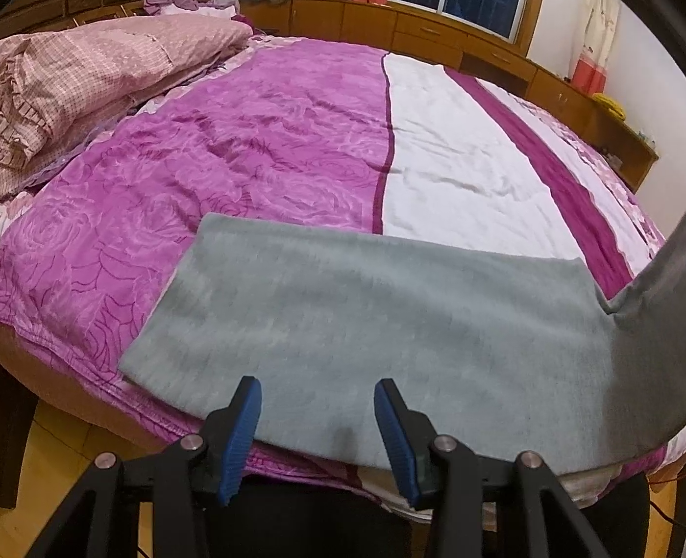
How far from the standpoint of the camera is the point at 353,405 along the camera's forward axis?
147 mm

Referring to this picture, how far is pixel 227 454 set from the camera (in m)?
0.066

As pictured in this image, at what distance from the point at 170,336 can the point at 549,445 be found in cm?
25.3

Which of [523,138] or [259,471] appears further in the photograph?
[523,138]

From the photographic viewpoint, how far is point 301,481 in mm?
131

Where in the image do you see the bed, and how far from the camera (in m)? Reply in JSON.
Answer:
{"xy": [255, 135], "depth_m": 0.309}

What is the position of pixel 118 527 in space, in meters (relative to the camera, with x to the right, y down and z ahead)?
(-0.051, 0.056, 0.035)

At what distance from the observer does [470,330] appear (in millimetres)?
190

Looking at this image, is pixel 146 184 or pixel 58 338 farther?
pixel 146 184

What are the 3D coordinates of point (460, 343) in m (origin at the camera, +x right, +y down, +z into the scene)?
(0.078, 0.041, 0.183)

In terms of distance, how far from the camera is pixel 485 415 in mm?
156

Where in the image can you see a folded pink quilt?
(73, 86)

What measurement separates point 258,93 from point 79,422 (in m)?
0.788

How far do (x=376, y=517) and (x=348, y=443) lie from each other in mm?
59

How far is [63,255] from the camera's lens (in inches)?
6.36

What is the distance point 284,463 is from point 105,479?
0.337 ft

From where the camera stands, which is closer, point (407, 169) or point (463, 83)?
point (407, 169)

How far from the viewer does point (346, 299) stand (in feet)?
0.605

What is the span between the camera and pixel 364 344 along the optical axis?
0.556ft
